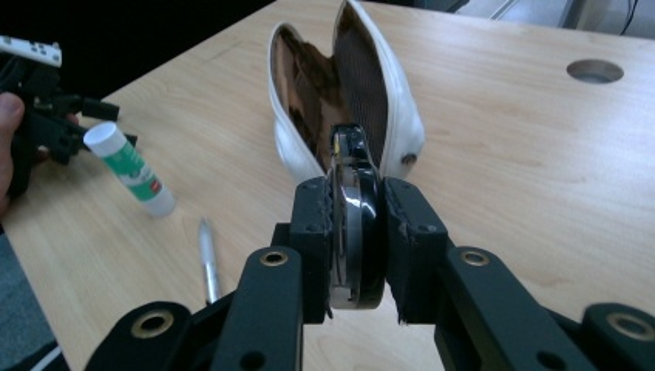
The picture puts the glue stick at (x=105, y=141) at a depth of 25 centimeters.
The span of the glue stick at (x=105, y=141) along its longest direction is 10 centimeters.
The glue stick at (x=105, y=141) is roughly 2 centimeters across.
Relative to the camera, the pen at (x=206, y=240) sits at a depth of 28 centimeters.
